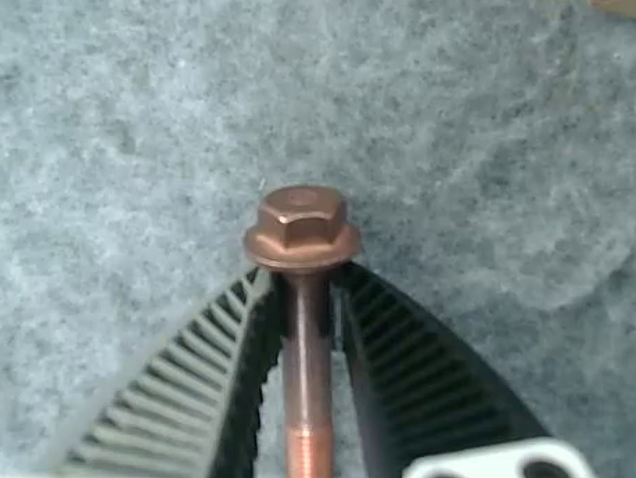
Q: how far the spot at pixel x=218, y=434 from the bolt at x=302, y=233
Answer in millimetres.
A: 36mm
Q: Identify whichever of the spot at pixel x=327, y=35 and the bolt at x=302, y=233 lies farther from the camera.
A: the spot at pixel x=327, y=35
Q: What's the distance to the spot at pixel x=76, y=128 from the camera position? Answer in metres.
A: 0.138m
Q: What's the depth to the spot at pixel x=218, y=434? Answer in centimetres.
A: 8.7cm
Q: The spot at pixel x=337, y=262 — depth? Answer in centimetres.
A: 10.8cm
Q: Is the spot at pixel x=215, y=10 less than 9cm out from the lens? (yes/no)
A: no
